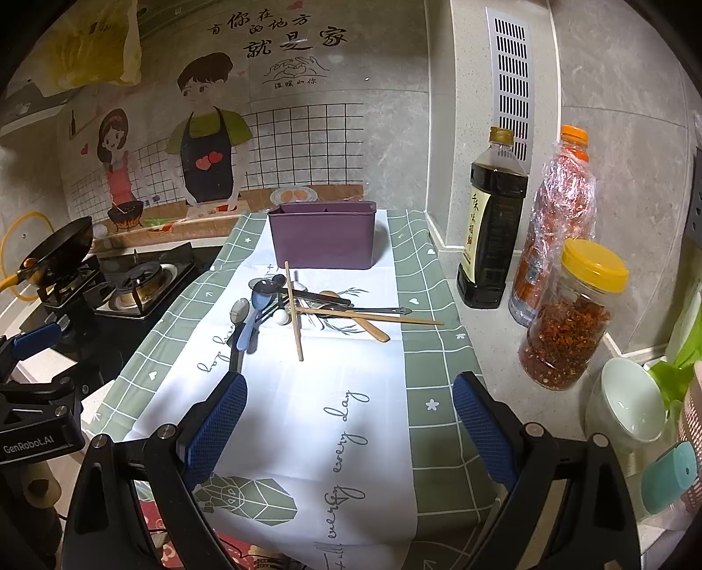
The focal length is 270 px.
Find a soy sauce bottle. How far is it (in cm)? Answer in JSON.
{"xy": [498, 176], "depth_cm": 26.8}
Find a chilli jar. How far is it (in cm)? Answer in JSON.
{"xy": [566, 331], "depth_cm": 21.9}
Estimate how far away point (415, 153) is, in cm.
51.6
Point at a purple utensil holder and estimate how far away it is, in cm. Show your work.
Location: (313, 234)
Opposite edges: (271, 233), (373, 235)
Size in the image = sqrt((373 - 271)^2 + (235 - 233)^2) = 102 px
Real size: about 17.8 cm
Distance from the camera = focal length * real size / size in the image = 270 * 17.8 / 102 = 47.1 cm
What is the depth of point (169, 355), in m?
0.305
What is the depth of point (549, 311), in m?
0.243
